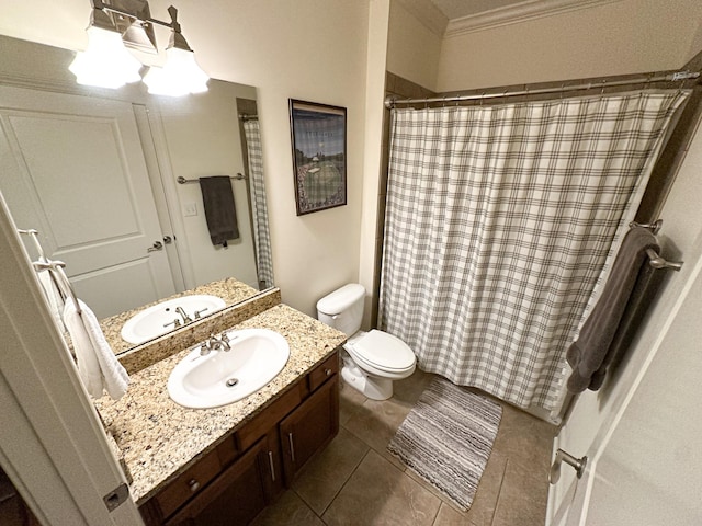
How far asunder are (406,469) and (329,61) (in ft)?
7.25

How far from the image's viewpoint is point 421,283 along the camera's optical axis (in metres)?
1.93

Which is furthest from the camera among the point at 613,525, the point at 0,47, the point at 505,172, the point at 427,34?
the point at 427,34

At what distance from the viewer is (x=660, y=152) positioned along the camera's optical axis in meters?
1.12

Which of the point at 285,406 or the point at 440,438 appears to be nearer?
the point at 285,406

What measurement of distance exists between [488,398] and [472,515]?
80cm

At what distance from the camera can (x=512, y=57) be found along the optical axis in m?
1.79

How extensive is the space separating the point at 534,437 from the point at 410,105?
2.24 metres

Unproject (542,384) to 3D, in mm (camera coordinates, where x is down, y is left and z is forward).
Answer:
(729, -1151, 1679)

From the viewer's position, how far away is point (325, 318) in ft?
5.95

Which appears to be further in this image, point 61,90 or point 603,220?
point 603,220

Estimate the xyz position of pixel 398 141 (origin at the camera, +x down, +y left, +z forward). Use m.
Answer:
(-0.76, -0.30, 1.76)

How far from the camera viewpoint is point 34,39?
2.47 feet

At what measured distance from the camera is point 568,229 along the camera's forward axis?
1353 millimetres

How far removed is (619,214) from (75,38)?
209 cm

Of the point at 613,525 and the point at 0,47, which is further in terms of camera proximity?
the point at 0,47

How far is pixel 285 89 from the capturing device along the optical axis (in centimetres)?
132

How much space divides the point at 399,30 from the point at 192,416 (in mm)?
2160

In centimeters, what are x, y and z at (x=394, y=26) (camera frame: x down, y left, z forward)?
(-135, -25, 159)

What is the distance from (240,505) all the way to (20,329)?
3.69 feet

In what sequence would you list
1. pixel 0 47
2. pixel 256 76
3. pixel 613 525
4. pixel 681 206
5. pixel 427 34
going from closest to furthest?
pixel 613 525, pixel 0 47, pixel 681 206, pixel 256 76, pixel 427 34

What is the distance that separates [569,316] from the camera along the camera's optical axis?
149 cm

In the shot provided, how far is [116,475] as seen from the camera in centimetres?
50
